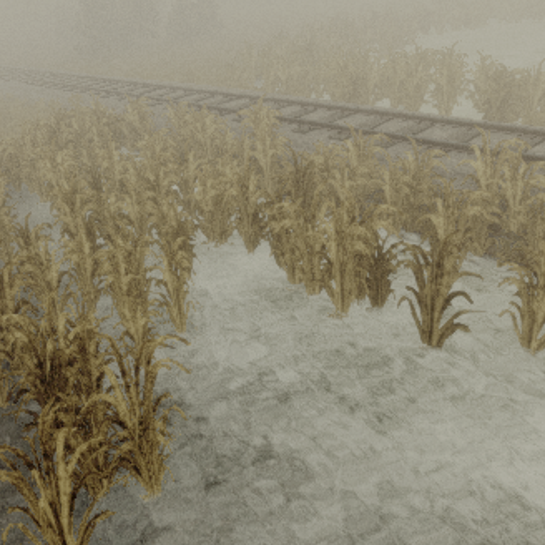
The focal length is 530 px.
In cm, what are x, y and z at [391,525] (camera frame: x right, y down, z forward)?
(104, 230, 582)

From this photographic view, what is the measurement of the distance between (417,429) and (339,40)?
69.2ft

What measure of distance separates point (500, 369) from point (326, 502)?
9.94ft

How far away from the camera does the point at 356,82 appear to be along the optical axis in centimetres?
1682

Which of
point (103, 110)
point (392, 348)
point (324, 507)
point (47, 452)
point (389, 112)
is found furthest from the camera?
point (103, 110)

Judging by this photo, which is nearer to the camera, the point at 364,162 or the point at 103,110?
the point at 364,162

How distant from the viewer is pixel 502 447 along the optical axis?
6602 mm

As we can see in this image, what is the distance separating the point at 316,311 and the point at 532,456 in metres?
3.24

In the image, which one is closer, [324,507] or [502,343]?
[324,507]

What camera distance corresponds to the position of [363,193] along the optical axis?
11.1m

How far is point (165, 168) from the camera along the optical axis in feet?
33.9

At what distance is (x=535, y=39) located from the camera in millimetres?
28239

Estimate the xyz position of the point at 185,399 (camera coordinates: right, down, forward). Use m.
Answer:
(-1.17, 1.57, 7.17)

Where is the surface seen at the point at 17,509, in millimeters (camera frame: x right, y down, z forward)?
(-2181, 1962, 4651)

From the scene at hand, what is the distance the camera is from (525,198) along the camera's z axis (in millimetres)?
8890

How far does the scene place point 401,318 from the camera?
28.1 feet

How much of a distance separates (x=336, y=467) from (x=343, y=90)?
1371 centimetres

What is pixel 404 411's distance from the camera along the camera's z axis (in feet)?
23.1

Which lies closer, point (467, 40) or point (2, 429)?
point (2, 429)

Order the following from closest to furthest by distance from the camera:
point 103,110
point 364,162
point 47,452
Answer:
point 47,452 < point 364,162 < point 103,110

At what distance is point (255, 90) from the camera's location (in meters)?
21.4

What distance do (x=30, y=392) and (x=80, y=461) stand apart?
2.82ft
